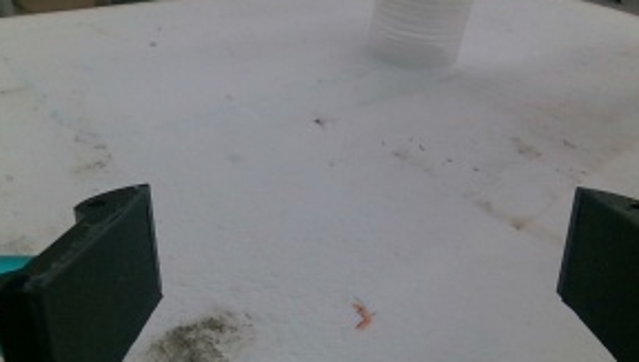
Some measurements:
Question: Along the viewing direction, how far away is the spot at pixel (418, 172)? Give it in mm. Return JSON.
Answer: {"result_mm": 243}

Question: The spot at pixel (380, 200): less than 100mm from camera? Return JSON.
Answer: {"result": false}

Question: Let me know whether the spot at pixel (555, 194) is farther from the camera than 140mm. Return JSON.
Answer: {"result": true}

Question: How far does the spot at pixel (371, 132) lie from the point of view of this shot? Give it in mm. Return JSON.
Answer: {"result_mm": 272}

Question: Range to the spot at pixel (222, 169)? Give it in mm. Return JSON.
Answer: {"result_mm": 226}

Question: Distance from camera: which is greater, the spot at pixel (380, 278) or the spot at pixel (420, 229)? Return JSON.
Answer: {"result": "spot at pixel (420, 229)"}

